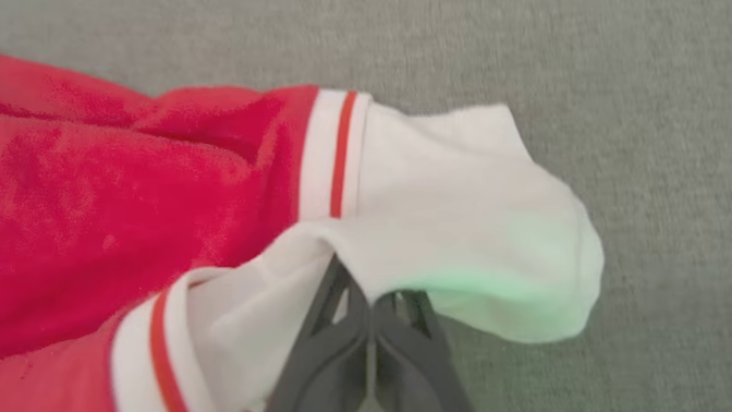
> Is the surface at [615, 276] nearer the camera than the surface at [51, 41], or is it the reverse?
Of the two, the surface at [615, 276] and the surface at [51, 41], the one nearest the camera is the surface at [615, 276].
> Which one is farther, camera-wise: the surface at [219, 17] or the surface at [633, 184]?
Between the surface at [219, 17] and the surface at [633, 184], the object deeper in the scene is the surface at [219, 17].
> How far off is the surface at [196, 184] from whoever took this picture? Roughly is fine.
The estimated depth of the surface at [196, 184] from the camera is 18cm.
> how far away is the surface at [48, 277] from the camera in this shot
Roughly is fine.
The camera's distance to the surface at [48, 277] comes out to 18cm.
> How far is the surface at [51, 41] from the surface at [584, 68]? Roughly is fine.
From the surface at [51, 41] to the surface at [584, 68] it is 25cm.
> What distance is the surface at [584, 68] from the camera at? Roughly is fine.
The scene depth at the surface at [584, 68] is 21cm.
